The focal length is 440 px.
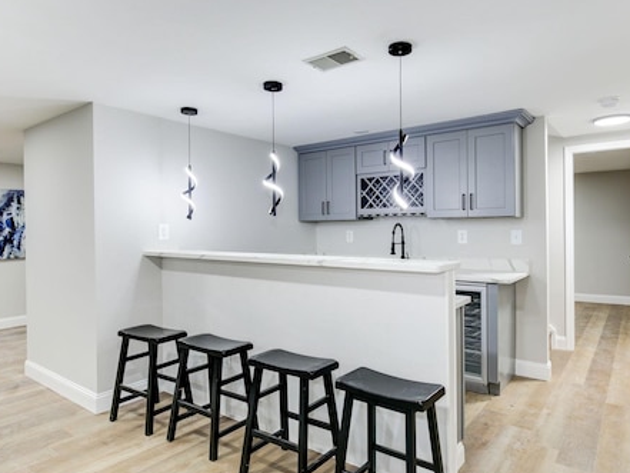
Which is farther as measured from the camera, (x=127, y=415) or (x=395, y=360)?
(x=127, y=415)

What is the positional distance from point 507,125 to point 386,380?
253cm

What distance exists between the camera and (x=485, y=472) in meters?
2.38

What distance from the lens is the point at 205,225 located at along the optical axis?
417cm

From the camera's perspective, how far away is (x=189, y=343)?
2.85m

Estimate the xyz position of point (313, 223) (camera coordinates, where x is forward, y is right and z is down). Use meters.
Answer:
(5.34, 0.00, -0.16)

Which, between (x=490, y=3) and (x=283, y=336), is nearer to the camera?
(x=490, y=3)

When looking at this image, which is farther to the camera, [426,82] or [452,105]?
[452,105]

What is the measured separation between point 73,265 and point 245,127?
5.97 ft

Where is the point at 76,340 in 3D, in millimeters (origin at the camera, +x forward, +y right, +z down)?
(3602, -1833, 804)

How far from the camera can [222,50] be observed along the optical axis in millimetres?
2377

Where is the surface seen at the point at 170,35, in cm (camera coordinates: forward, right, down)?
(220, -69, -98)

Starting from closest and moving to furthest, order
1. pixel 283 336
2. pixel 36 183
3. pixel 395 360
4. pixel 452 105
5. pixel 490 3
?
pixel 490 3
pixel 395 360
pixel 283 336
pixel 452 105
pixel 36 183

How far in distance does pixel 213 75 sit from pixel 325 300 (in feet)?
5.00

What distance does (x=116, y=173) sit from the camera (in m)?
3.48

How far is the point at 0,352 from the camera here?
508 cm

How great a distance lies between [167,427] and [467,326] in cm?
234

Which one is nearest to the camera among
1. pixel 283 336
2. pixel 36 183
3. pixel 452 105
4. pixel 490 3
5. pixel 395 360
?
pixel 490 3

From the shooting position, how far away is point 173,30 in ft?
7.05

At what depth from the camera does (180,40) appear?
2261mm

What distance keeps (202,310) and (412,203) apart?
221 cm

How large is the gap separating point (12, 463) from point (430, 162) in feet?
12.1

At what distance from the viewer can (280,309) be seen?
2.80m
